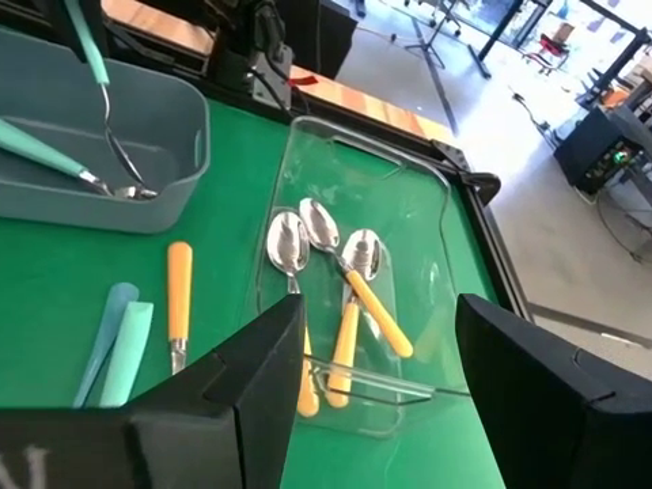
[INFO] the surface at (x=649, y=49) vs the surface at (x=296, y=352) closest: the surface at (x=296, y=352)
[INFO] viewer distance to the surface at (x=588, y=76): 12.9 ft
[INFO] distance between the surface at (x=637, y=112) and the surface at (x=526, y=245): 6.5 ft
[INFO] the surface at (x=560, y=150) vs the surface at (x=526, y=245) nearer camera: the surface at (x=526, y=245)
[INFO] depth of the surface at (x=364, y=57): 10.7 ft
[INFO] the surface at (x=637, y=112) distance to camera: 10.9 ft
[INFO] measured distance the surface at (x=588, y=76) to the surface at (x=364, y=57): 7.4 ft
